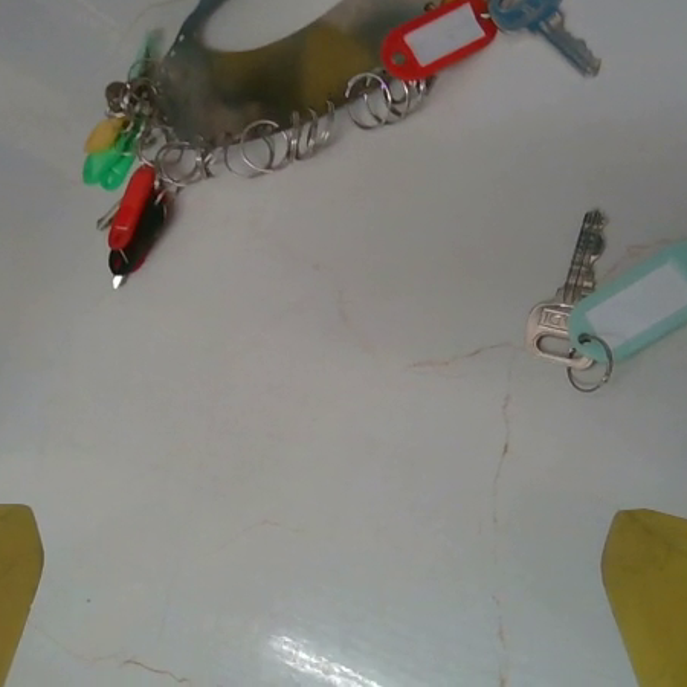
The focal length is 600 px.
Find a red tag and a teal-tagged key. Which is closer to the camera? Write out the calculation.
Red tag: at (454, 31), depth ≈ 23.2 cm
Teal-tagged key: at (663, 293), depth ≈ 18.2 cm
Comparison: 18.2 < 23.2
Closer: teal-tagged key
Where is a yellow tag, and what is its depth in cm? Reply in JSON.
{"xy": [104, 136], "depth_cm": 35.0}
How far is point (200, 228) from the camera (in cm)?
30.1
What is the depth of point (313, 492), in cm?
23.5
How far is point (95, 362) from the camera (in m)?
0.32
